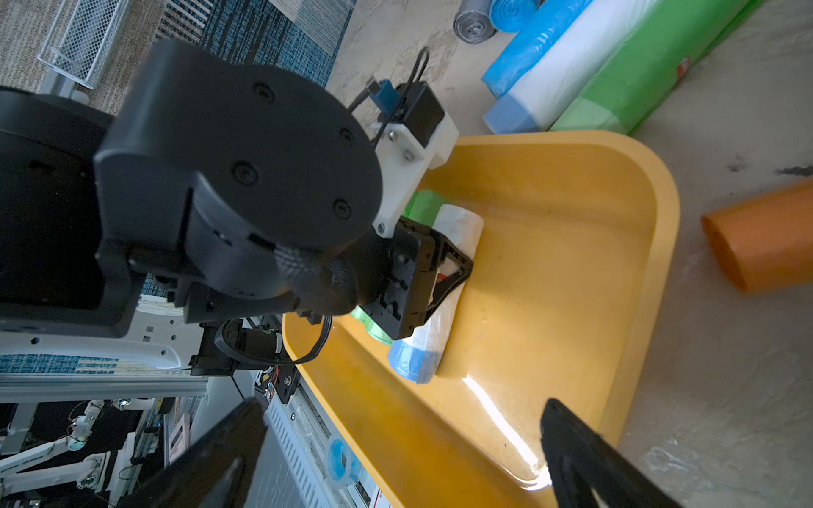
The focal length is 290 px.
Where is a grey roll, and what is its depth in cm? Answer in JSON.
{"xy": [472, 25], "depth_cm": 34.3}
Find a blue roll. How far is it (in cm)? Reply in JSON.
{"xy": [551, 20], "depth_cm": 24.2}
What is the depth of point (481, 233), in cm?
27.9
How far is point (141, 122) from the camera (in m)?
0.064
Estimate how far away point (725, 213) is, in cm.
14.2
